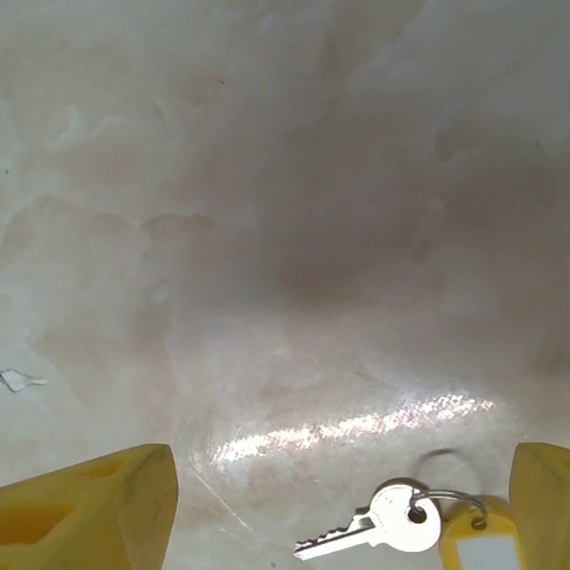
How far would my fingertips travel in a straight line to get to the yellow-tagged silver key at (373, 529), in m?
around 0.048 m

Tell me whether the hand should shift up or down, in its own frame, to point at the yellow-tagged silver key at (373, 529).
down

